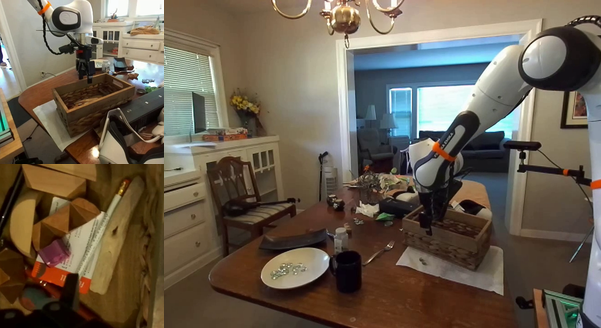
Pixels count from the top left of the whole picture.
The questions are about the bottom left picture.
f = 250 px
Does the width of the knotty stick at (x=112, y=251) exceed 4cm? no
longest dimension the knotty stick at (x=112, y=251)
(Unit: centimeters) 12.4cm
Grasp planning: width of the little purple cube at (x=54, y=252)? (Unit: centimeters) 2.9cm
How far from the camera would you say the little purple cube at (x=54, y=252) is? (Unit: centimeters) 25.1cm
